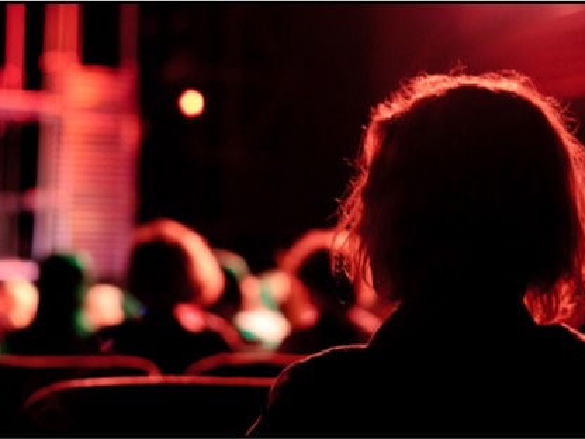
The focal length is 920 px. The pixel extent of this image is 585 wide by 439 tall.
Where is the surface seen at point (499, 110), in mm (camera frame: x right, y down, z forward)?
(300, -158, 1339)

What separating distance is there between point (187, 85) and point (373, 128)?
901cm

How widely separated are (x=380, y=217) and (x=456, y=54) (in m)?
8.86

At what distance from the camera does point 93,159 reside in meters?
12.7

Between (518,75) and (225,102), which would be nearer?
(518,75)

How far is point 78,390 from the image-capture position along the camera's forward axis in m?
2.14

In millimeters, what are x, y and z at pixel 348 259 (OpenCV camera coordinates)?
(98, 71, 1630)

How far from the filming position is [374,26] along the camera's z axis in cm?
951

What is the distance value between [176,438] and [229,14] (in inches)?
326

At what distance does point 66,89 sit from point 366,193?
12.0 metres

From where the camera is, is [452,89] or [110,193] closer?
[452,89]

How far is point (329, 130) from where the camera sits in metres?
9.53

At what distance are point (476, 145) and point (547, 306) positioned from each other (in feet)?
1.14

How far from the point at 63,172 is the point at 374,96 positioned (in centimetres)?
514

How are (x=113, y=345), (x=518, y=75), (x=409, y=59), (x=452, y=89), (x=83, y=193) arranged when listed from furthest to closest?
(x=83, y=193) > (x=409, y=59) > (x=113, y=345) > (x=518, y=75) > (x=452, y=89)

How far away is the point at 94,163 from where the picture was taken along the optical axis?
1268cm

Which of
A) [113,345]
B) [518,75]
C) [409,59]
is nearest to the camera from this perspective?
[518,75]

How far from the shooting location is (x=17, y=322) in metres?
7.17

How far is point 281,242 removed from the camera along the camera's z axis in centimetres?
1035

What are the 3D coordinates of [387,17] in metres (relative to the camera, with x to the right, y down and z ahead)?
(0.97, -2.07, 9.49)

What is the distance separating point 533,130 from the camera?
1350 millimetres

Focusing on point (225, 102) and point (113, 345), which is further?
point (225, 102)

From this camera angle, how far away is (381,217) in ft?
4.47
